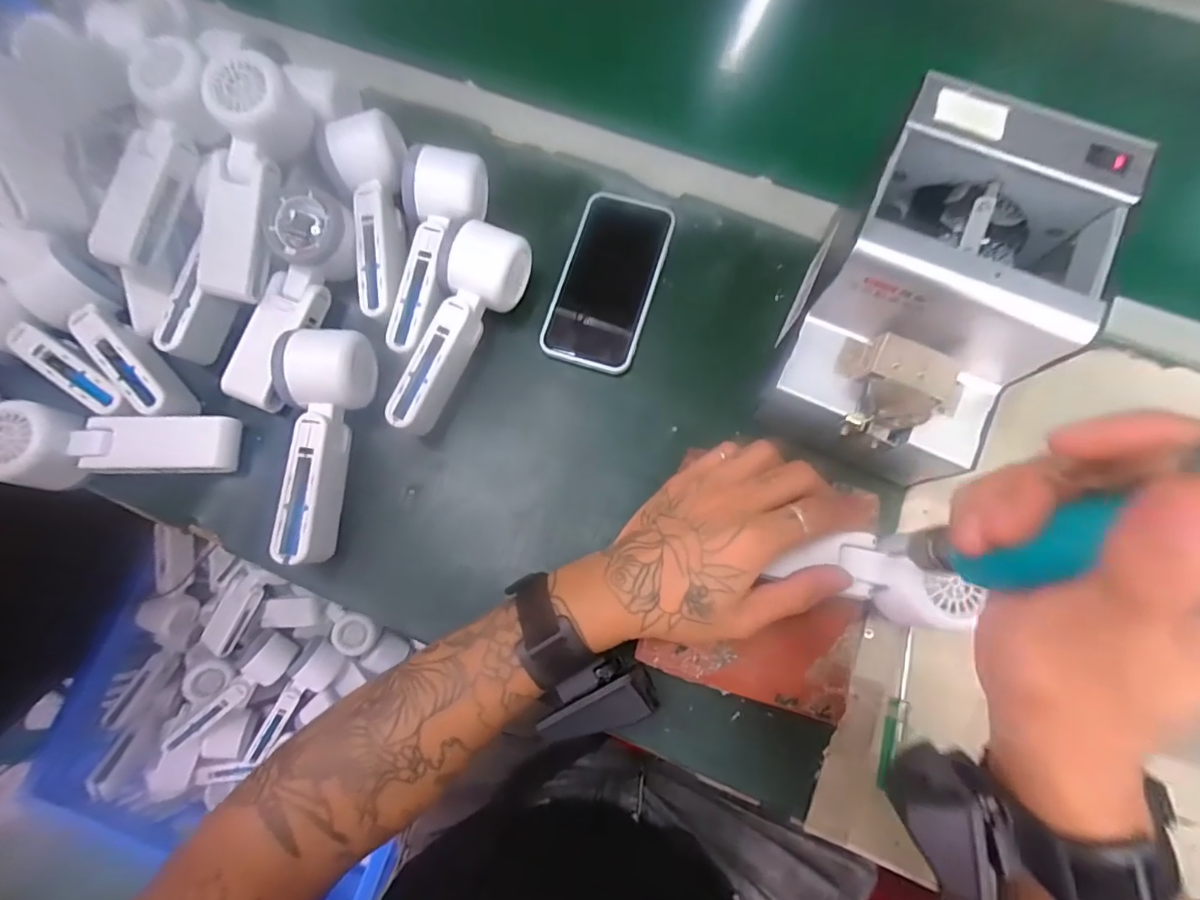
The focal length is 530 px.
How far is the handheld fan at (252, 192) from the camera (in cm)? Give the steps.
Edge pixels: (256, 50), (251, 304)
Real span across the view: about 18.7 cm
Apparent span = sqrt((256 - 251)^2 + (304 - 50)^2) = 254 px
Distance = focal length * real span / apparent span = 530 * 18.7 / 254 = 39.0 cm
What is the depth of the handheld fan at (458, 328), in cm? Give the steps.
Edge pixels: (503, 229), (420, 435)
Real span across the view: about 16.3 cm
Apparent span = sqrt((503 - 420)^2 + (435 - 229)^2) = 222 px
Distance = focal length * real span / apparent span = 530 * 16.3 / 222 = 38.9 cm
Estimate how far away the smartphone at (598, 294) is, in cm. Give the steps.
Edge pixels: (634, 199), (580, 366)
Real span across the view: about 14.1 cm
Apparent span = sqrt((634 - 580)^2 + (366 - 199)^2) = 176 px
Distance = focal length * real span / apparent span = 530 * 14.1 / 176 = 42.5 cm
